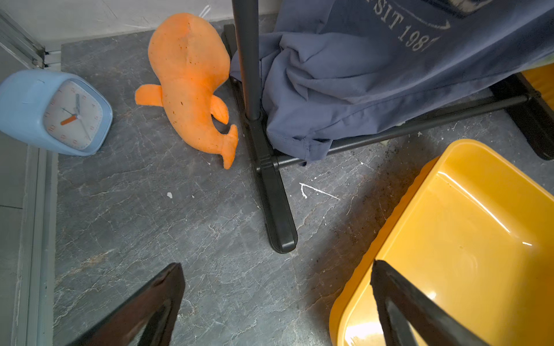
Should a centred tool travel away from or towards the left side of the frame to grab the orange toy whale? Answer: Towards.
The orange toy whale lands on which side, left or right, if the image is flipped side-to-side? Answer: Right.
